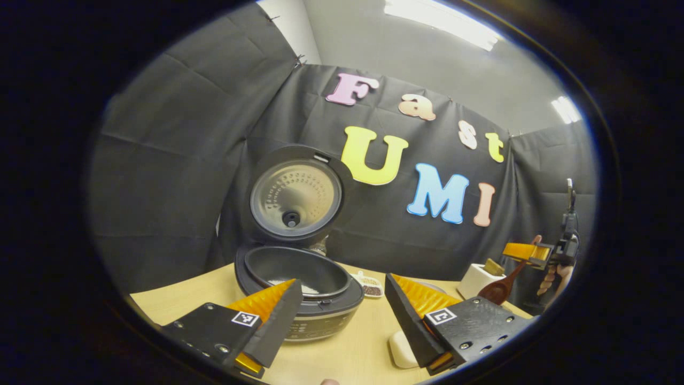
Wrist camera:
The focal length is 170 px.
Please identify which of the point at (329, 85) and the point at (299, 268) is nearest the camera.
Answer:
the point at (299, 268)
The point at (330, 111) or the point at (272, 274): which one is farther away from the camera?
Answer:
the point at (330, 111)
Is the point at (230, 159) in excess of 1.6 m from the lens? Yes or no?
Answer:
no
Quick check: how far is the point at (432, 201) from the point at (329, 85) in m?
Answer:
1.09 m
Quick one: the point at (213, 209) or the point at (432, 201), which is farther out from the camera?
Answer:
the point at (432, 201)
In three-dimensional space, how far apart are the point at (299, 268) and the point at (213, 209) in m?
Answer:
0.63 m
